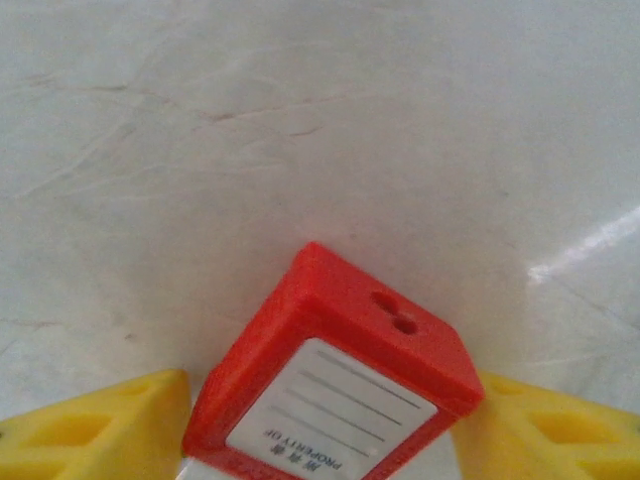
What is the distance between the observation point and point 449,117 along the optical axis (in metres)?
0.069

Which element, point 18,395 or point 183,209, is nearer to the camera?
point 183,209

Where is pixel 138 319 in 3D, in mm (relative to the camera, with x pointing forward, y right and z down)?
(87, -40, 18)

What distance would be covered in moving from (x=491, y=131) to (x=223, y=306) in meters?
0.063

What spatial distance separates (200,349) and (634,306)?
0.094 meters

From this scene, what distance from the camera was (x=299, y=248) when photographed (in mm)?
79

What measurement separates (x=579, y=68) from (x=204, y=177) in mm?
67

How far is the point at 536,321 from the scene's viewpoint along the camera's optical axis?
3.34 inches

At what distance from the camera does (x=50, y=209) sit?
0.253 ft

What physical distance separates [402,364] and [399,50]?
0.051 metres

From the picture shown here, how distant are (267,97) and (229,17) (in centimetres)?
1.3

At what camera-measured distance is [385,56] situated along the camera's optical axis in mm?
65

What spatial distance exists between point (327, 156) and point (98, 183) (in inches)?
1.73

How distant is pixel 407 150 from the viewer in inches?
2.80

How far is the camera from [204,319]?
0.284 feet

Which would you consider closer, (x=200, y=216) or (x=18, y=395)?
(x=200, y=216)

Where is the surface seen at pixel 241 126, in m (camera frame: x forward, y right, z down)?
(0.070, -0.014, -0.020)

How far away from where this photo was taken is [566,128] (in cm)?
6.9

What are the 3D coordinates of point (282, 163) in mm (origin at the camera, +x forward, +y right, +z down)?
(73, -7, -14)

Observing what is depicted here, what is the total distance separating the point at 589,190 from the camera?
0.073 metres

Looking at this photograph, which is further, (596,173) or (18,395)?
(18,395)
